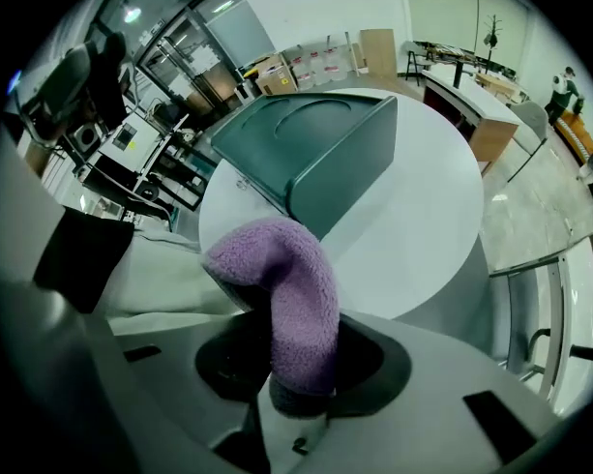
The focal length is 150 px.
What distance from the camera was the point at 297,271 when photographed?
0.075 meters

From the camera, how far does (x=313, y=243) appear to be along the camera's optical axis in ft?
0.247

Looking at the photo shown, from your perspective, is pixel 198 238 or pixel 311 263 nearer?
pixel 311 263

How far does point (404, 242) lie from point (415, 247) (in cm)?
1.1

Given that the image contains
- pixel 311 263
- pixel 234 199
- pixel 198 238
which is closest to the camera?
pixel 311 263

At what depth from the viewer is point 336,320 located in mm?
69

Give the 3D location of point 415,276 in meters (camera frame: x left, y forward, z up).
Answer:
(-0.104, 0.103, -0.035)

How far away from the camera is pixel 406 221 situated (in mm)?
122

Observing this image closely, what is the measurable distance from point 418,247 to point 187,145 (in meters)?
1.757

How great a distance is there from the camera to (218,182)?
11.41 inches

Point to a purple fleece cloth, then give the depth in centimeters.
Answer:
(292, 278), 7.6 centimeters

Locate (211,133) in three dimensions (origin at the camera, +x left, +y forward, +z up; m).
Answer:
(1.893, 2.559, 2.266)

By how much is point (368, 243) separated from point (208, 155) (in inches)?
112.38

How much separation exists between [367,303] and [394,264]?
43mm

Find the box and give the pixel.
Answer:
[310, 151]

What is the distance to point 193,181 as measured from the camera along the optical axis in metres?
1.770

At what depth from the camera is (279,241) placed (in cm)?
7.4

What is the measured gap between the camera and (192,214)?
1.614 m

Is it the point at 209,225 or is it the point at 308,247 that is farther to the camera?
the point at 209,225
